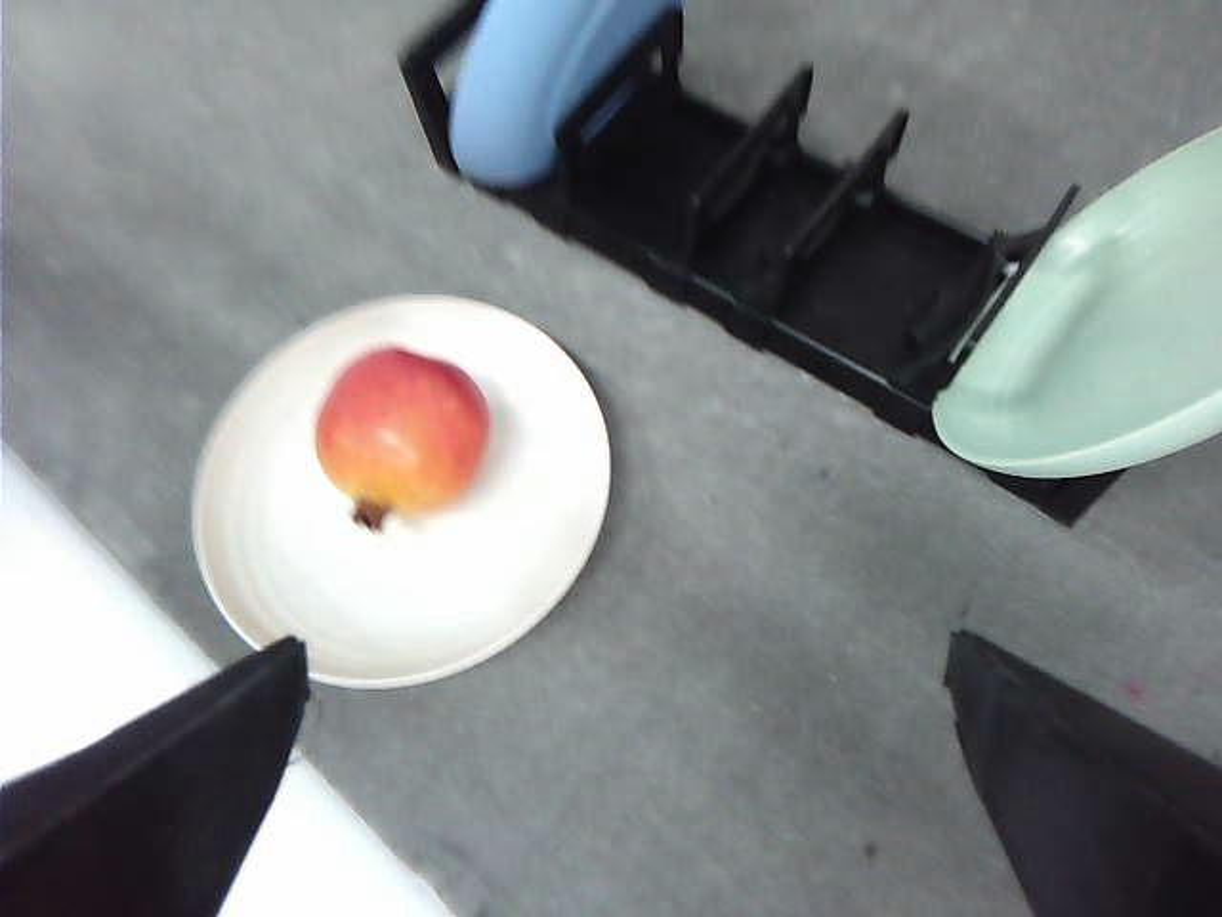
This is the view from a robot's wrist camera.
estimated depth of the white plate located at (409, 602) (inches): 16
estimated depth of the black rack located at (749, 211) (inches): 19
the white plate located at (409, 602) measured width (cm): 20
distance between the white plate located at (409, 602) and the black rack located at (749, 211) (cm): 28
